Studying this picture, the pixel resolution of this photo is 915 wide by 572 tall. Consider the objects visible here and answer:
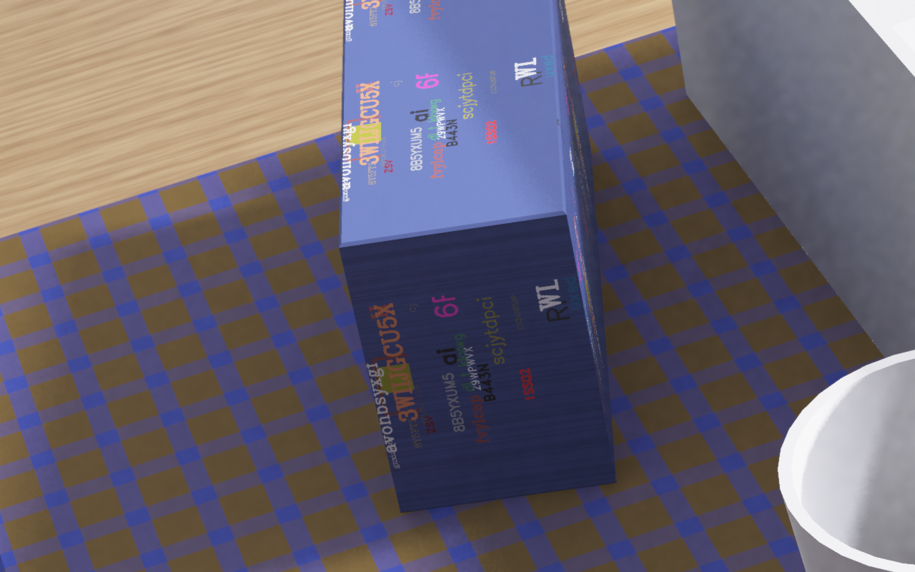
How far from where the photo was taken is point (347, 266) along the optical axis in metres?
0.937

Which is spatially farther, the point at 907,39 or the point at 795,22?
the point at 907,39

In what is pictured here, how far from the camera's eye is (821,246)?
103.0cm

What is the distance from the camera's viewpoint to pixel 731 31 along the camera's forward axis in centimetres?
104.8

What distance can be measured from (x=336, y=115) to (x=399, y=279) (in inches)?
53.72

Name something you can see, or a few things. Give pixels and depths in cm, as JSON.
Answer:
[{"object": "box", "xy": [474, 248], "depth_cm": 93.5}]

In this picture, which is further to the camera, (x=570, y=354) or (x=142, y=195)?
(x=142, y=195)

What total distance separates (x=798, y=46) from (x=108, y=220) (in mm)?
243

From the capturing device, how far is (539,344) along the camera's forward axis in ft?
3.127

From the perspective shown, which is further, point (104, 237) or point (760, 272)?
point (104, 237)

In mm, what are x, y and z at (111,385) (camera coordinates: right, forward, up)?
(-99, 1054, -28)

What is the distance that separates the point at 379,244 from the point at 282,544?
0.323 feet

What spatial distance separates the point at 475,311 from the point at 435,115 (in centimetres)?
5.9

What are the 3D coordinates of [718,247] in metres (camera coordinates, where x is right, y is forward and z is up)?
(0.075, 1.058, 0.011)

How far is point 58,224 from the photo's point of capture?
112.4 centimetres

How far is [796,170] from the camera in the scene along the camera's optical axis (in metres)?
1.030

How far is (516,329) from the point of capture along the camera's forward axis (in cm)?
95.0

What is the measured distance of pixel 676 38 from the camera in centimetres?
114.8
